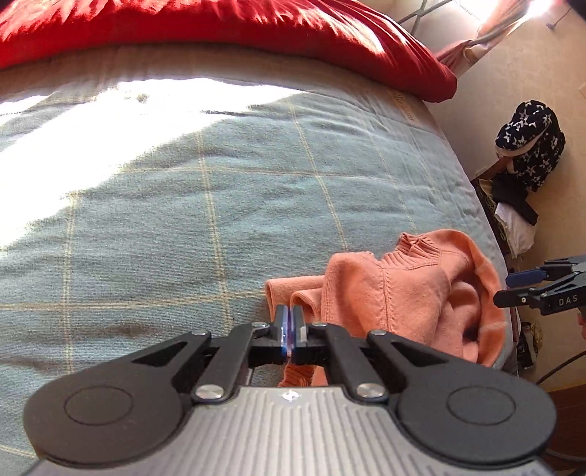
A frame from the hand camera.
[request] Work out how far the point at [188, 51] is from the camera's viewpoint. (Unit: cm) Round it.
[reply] 38 cm.
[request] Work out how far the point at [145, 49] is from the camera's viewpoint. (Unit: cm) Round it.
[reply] 34 cm.
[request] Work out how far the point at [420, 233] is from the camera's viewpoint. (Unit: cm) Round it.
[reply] 43 cm.
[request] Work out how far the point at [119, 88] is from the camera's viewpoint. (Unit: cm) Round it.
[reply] 30 cm.
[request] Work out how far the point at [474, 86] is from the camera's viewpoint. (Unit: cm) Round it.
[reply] 127 cm.
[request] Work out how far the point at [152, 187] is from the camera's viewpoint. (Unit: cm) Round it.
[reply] 27 cm.
